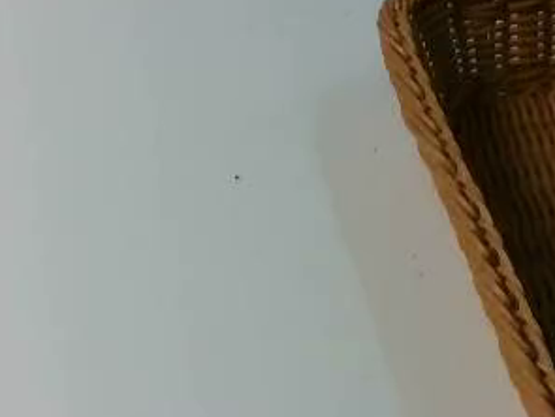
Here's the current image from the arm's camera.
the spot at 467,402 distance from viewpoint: 473 millimetres.
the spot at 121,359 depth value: 489 millimetres.
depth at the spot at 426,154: 514 millimetres.
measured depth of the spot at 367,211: 553 millimetres.
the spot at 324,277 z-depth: 524 millimetres.
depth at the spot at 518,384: 439 millimetres.
